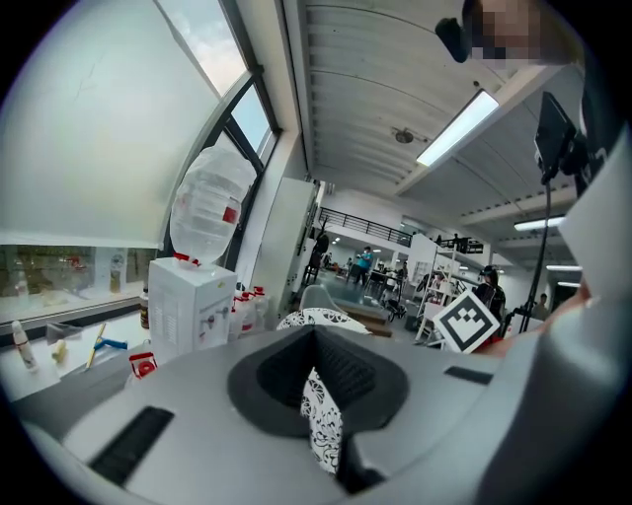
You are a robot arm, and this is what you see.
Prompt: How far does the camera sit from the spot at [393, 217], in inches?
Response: Approximately 153.4 inches

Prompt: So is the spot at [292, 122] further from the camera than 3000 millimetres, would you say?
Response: No

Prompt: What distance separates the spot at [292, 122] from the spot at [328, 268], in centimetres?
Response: Approximately 358.3 centimetres

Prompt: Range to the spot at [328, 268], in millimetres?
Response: Approximately 4330 millimetres

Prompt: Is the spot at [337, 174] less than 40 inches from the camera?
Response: No

